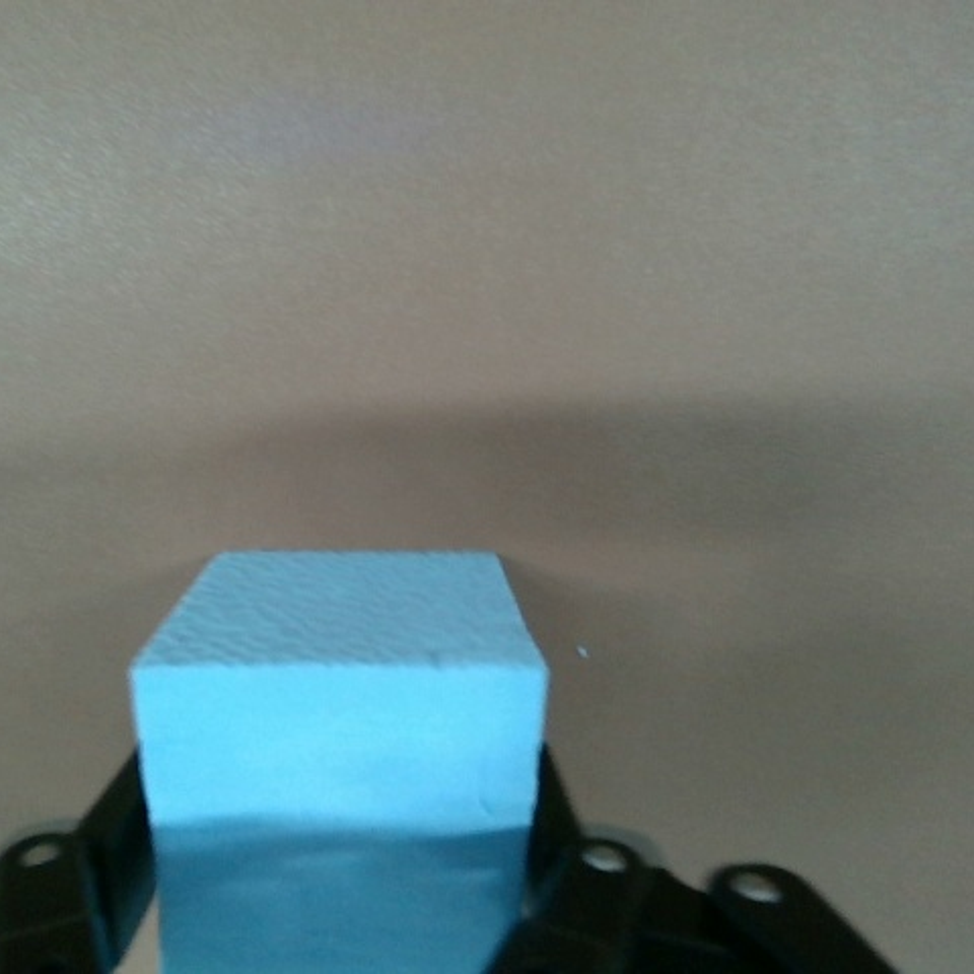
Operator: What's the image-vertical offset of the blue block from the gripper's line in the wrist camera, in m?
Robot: up by 0.035 m
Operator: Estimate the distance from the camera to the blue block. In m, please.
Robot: 0.113 m
